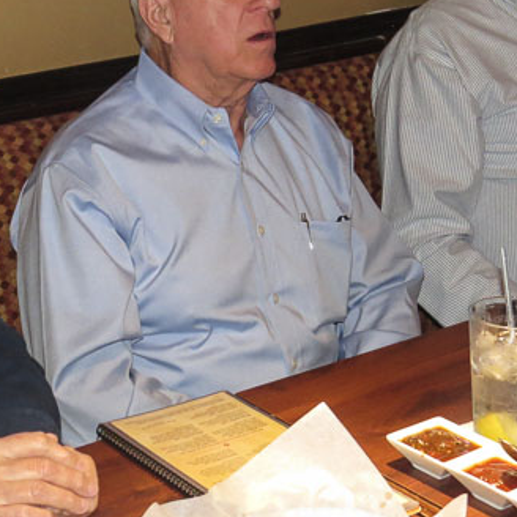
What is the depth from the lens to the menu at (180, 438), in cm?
164.1
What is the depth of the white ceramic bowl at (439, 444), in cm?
159.5
